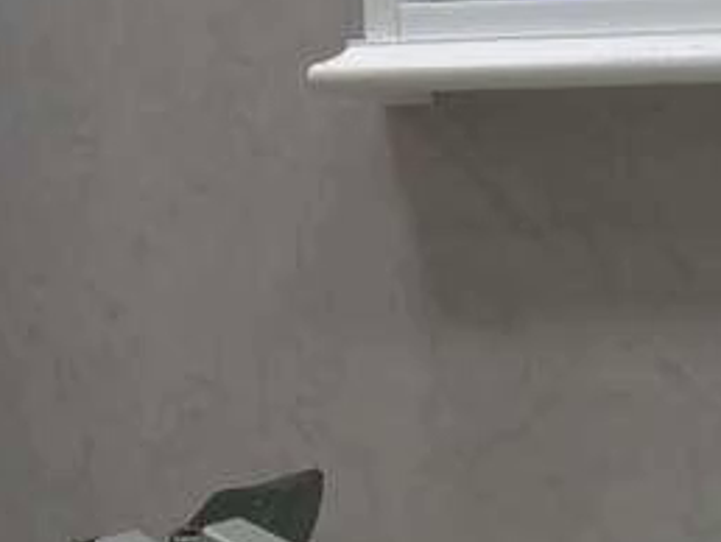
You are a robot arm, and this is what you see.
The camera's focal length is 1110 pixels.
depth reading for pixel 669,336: 23.6 inches.
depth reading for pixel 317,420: 25.8 inches.
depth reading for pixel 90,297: 27.1 inches.
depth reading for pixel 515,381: 24.5 inches.
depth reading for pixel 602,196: 23.7 inches.
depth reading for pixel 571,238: 24.0 inches.
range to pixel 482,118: 24.3 inches.
